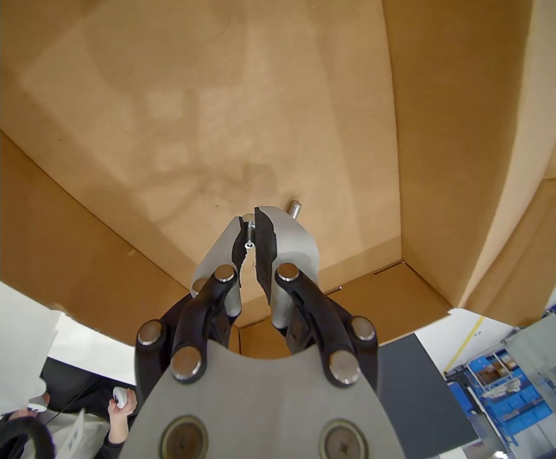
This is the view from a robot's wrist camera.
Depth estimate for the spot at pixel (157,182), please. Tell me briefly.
Around 12.9 cm.
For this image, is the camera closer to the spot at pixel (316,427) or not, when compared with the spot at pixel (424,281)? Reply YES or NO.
YES
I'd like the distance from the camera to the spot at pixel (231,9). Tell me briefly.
Around 8.7 cm.
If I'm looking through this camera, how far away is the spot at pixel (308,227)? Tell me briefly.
Somewhere near 16.9 cm.
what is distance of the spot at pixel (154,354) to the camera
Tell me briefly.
I'd estimate 6.4 cm.
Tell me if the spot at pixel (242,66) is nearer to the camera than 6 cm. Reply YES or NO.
NO
